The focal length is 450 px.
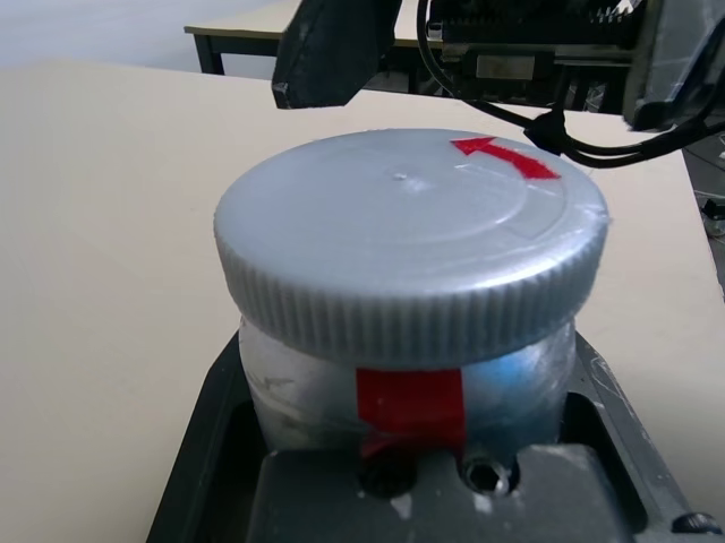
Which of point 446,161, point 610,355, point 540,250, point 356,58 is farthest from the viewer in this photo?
point 610,355

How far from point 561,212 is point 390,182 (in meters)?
0.03

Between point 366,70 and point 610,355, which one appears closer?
point 366,70

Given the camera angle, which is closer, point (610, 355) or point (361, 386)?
point (361, 386)

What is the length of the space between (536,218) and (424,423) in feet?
0.10

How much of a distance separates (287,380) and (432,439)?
0.076 ft

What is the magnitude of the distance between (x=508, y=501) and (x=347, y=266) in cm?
3.5

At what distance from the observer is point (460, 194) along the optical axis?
0.219 ft

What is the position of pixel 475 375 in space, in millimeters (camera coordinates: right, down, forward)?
(16, 14, 62)

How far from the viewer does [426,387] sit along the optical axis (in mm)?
61

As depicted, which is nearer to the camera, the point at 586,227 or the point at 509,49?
the point at 586,227

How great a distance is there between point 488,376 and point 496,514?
0.02 m

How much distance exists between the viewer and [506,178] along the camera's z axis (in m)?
0.07

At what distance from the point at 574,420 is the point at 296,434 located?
0.05 metres

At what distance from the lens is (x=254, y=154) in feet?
1.67

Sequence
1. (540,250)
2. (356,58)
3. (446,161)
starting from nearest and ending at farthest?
(540,250)
(446,161)
(356,58)

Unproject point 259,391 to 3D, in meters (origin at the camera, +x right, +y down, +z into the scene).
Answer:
(-0.017, 0.020, 0.074)

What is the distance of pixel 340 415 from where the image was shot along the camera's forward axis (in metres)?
0.06

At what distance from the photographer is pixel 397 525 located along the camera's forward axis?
0.172ft

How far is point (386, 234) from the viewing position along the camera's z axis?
2.34 inches

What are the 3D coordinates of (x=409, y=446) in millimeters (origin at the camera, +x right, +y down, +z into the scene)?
(6, 24, 62)

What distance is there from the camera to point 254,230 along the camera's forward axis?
63mm

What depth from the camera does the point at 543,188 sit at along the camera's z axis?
0.220 feet
